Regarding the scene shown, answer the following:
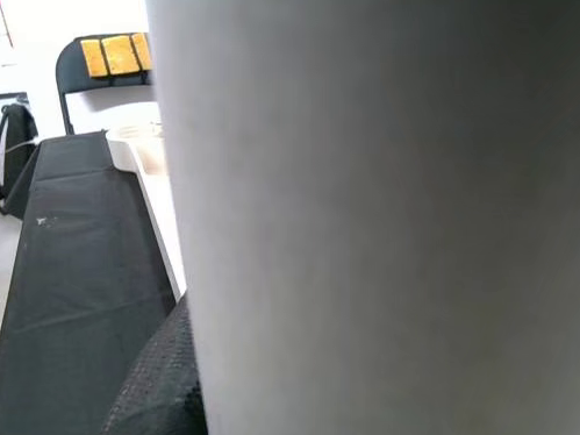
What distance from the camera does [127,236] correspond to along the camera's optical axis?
40.1 centimetres

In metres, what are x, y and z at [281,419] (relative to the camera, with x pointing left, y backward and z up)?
(0.001, -0.061, -0.026)

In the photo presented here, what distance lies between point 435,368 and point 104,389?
0.818ft

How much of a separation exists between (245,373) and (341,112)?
0.116 feet

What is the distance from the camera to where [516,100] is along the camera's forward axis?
1.67 inches

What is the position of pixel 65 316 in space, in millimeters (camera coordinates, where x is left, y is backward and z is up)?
(145, -312, -64)

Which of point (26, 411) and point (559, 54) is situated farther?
point (26, 411)

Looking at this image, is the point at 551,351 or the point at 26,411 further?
the point at 26,411

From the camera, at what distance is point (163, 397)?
6.7cm

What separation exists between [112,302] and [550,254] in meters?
0.32

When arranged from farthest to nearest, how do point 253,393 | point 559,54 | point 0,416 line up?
1. point 0,416
2. point 253,393
3. point 559,54

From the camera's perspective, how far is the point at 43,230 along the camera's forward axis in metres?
0.41

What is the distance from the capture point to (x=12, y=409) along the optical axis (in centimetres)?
25.2

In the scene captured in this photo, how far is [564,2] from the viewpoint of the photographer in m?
0.04

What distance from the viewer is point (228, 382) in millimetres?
63

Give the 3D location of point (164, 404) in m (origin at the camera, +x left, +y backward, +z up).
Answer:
(0.017, -0.066, -0.026)

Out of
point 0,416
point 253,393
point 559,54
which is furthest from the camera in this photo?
point 0,416

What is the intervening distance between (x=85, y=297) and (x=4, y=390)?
0.08 metres

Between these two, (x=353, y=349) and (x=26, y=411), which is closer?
(x=353, y=349)

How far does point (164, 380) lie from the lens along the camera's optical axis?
68 millimetres

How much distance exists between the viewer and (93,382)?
0.26 m

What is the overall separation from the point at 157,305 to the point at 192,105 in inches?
11.36

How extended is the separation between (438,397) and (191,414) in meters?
0.03
